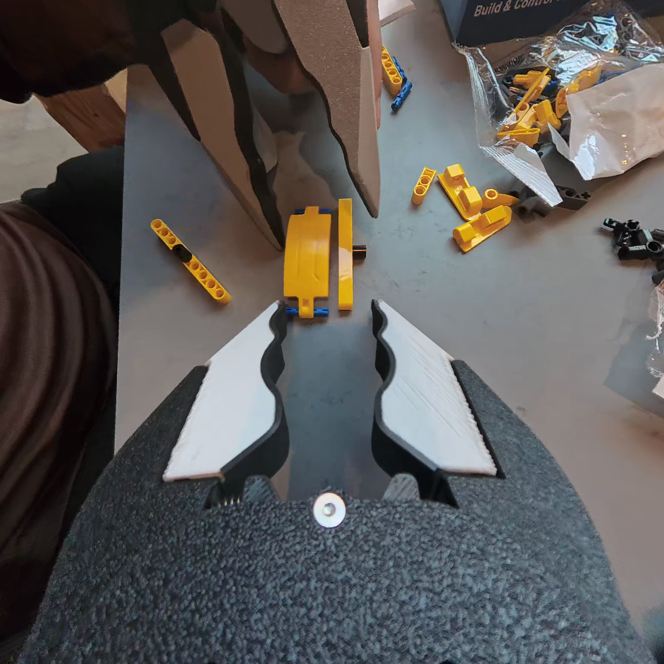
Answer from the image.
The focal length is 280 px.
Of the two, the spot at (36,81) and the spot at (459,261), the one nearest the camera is the spot at (459,261).
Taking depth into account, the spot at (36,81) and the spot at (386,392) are 36.5 cm apart.
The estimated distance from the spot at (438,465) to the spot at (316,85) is 15.6 cm.
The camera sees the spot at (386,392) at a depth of 8.3 cm.
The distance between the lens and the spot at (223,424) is 7.2 cm.
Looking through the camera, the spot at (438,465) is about 6.3 cm away.
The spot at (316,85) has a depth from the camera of 12.4 cm.
